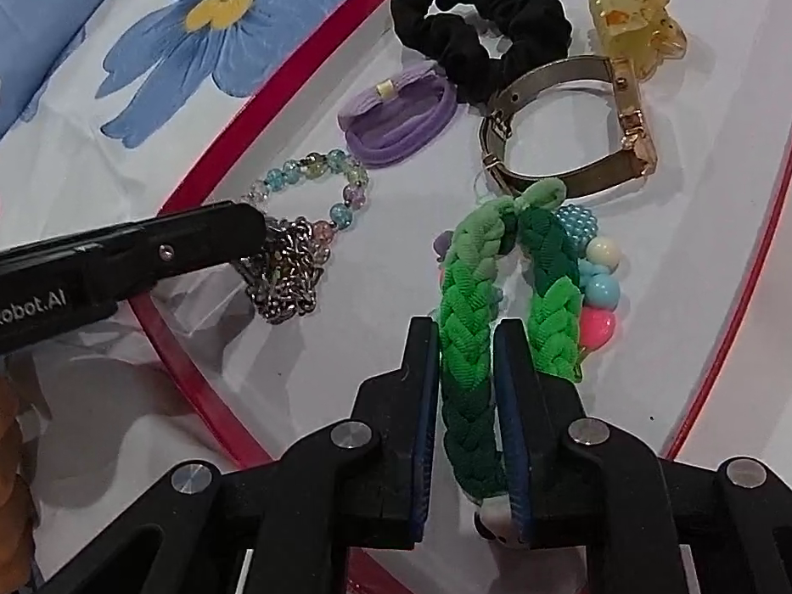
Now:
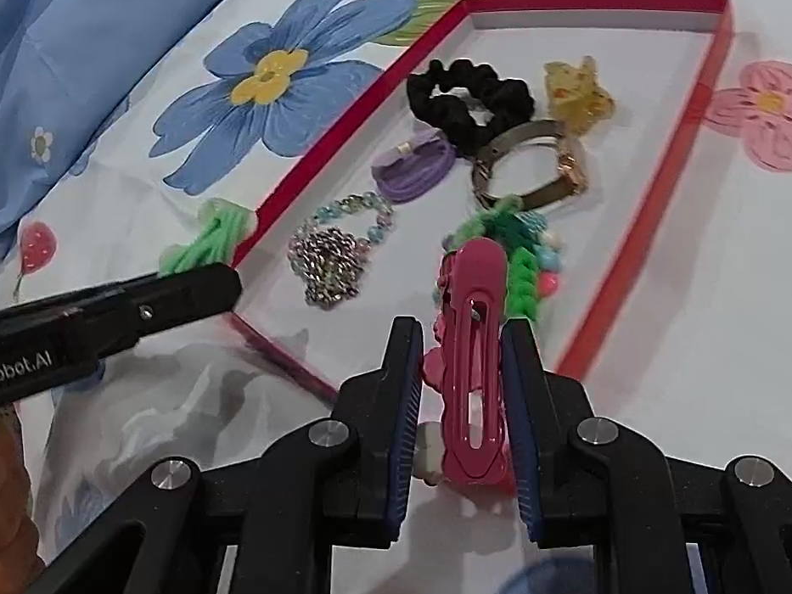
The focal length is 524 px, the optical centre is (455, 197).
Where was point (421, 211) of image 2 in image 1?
[407, 185]
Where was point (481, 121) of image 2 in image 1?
[495, 52]
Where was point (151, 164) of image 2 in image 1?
[96, 107]
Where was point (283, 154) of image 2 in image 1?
[234, 94]
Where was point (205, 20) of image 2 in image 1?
out of view
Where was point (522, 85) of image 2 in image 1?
[554, 3]
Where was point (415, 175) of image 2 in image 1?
[399, 127]
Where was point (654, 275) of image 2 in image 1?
[762, 322]
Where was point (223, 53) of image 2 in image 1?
out of view
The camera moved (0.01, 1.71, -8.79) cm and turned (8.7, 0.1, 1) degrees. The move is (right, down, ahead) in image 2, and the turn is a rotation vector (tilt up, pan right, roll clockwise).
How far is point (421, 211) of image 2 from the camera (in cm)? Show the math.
Same point in image 1: (407, 185)
Lens distortion: small
Without the rotation = (407, 185) rotated by (-8.7, -0.1, -1) degrees = (406, 266)
Disparity in y = 266 − 211 = 55 px
Pixels from centre = 266 − 197 = 69 px
Depth = (focal length × move down − pixels from centre × move ahead) ÷ disparity = (524 × 1.71 − 69 × (-8.79)) ÷ 55 = (896.04 − (-606.51)) ÷ 55 = 1502.55 ÷ 55 = 27.3 cm
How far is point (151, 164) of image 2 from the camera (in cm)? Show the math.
Same point in image 1: (96, 107)
Lens distortion: too large to triangulate
Depth ≈ 43.4 cm
